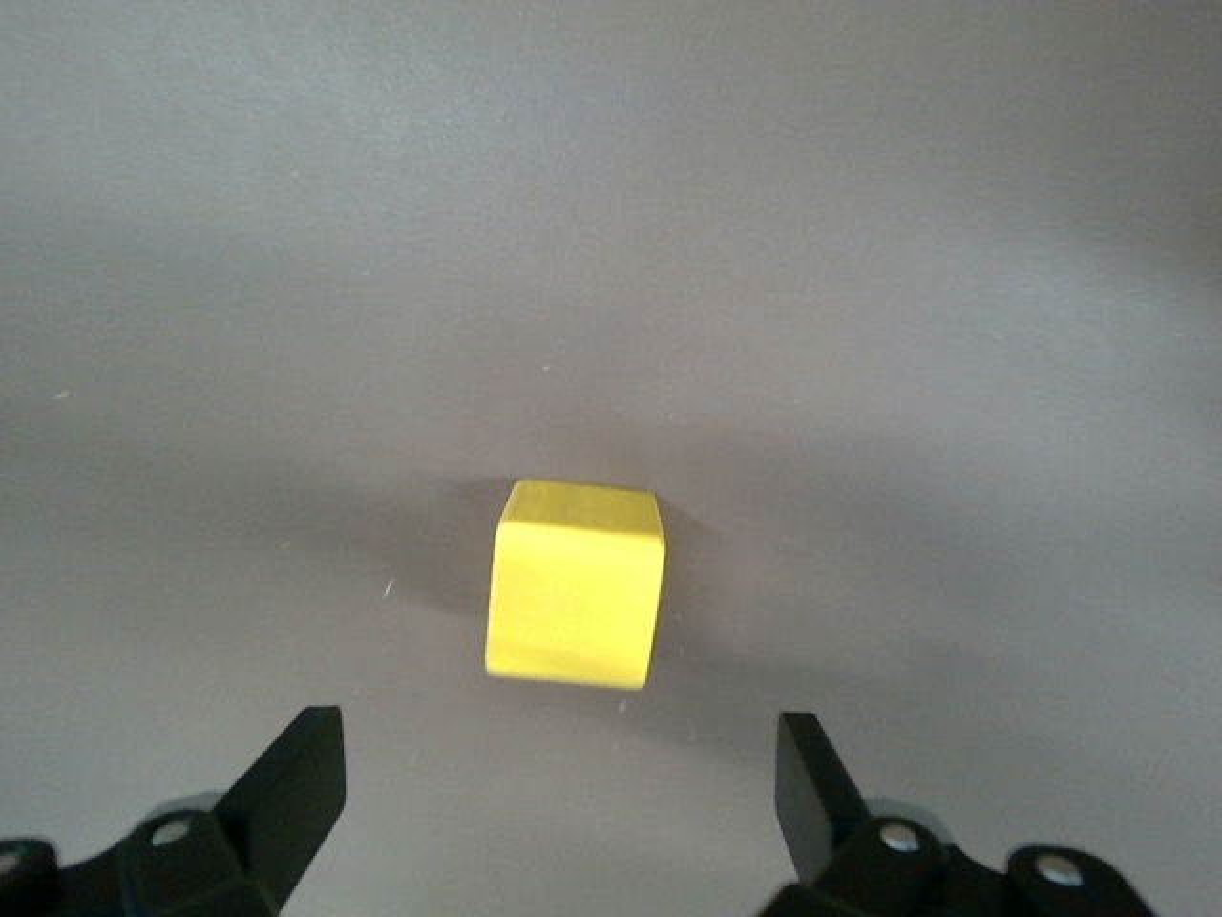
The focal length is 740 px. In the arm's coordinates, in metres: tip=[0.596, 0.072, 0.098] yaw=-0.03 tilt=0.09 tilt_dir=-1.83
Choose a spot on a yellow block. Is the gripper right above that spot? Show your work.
Yellow block: at (579, 554)
Where the gripper would land: (581, 622)
Offset right in the picture: about -0.001 m
Offset up in the picture: about 0.021 m
Picture right, in the arm's axes = (cos(yaw), sin(yaw)) = (cos(-0.03), sin(-0.03)) = (1.000, -0.030)
Picture up, in the arm's axes = (-sin(yaw), cos(yaw)) = (0.030, 1.000)
Move = offset right * picture right + offset up * picture up = -0.001 * (1.000, -0.030) + 0.021 * (0.030, 1.000) = (0.000, 0.021) m
Goal = tip + move = (0.596, 0.072) + (0.000, 0.021) = (0.596, 0.093) m
Distance to move = sqrt(0.000^2 + 0.021^2) = 0.021 m
Lined up (within 0.02 m)? 0.021 >= 0.02, so no
